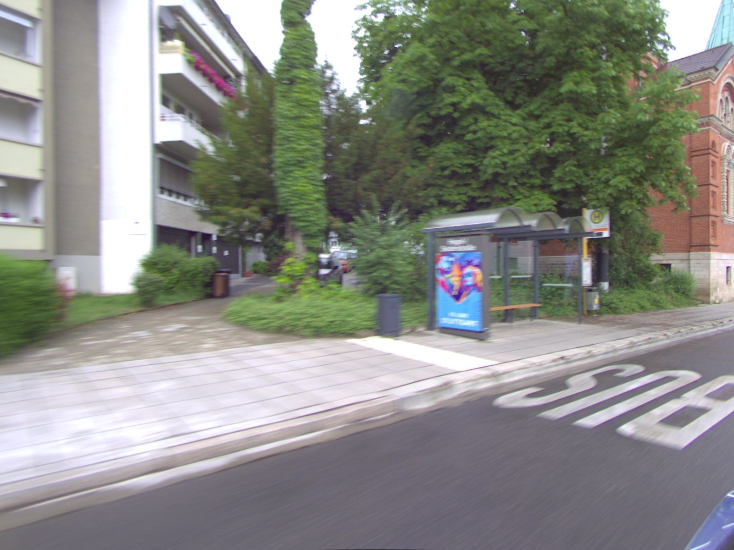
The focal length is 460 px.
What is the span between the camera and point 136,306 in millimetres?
13484

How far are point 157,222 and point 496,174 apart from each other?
13737mm

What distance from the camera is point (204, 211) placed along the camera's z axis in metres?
13.9

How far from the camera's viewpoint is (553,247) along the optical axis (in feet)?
93.9

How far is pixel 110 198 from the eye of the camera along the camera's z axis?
61.6 feet

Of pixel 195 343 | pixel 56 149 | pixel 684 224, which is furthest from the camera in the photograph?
pixel 684 224

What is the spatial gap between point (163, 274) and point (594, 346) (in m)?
14.8

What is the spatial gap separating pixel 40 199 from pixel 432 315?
15007 mm

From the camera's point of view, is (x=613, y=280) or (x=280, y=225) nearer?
(x=280, y=225)

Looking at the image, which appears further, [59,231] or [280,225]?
[59,231]

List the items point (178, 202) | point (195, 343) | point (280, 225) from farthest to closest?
point (178, 202) → point (280, 225) → point (195, 343)

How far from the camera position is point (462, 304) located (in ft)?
31.9

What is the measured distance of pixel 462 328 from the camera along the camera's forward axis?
9.70m

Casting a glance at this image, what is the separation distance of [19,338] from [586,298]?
49.4ft

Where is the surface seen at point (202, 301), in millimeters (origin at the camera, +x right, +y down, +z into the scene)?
(-5712, 896, 15960)

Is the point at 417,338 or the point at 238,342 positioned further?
the point at 417,338

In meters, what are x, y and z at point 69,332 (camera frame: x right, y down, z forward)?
(-6.13, 1.13, 9.51)

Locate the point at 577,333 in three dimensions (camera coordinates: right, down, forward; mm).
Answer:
(4791, 1282, 10285)

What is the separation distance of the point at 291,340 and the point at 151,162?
13550 millimetres

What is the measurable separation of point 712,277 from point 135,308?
2526 cm

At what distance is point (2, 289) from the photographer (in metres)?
7.18

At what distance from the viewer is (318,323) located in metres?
9.40

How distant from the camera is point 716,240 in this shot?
73.2 feet
